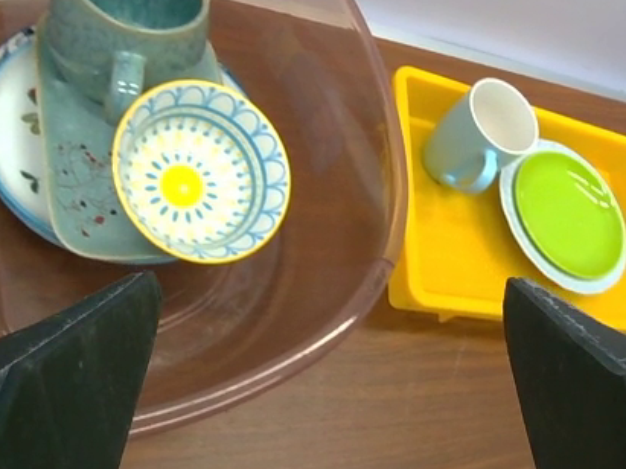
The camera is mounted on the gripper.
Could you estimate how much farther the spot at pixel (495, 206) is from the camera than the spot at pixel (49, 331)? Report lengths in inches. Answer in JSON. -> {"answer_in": 21.0}
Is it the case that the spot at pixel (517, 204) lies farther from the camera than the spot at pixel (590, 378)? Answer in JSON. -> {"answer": true}
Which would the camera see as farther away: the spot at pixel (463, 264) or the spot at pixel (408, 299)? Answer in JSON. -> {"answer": "spot at pixel (463, 264)"}
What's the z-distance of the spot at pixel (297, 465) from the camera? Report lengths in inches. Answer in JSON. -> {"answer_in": 18.4}
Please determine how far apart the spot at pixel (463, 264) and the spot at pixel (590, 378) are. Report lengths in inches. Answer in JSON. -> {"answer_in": 20.3}
